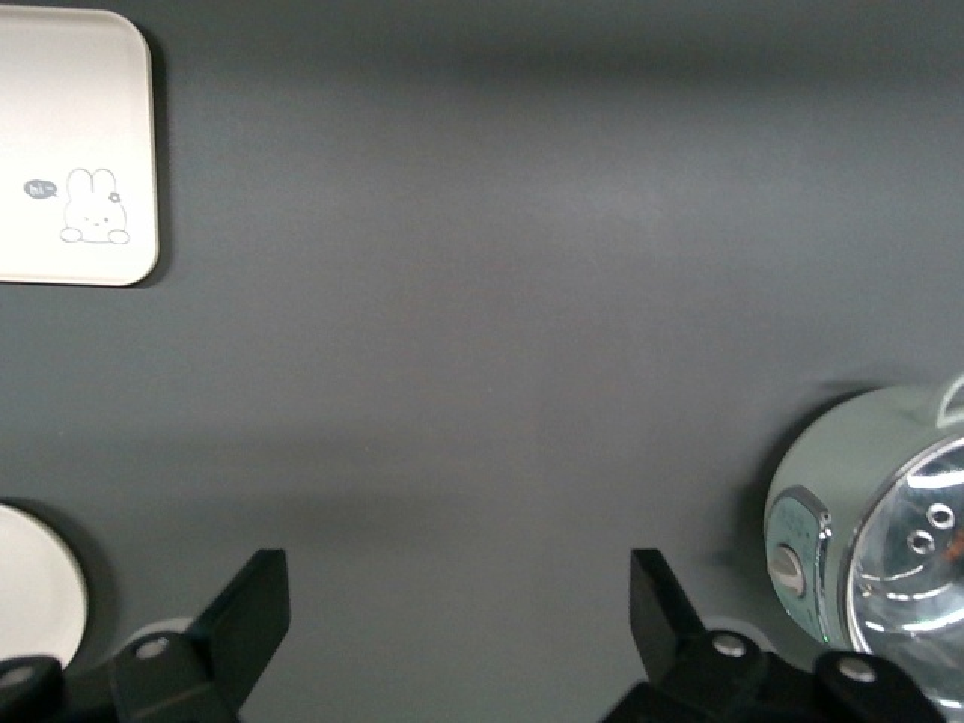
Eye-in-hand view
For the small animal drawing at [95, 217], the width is 1.9 in.
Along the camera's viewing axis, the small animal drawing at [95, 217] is 19.8 in out.
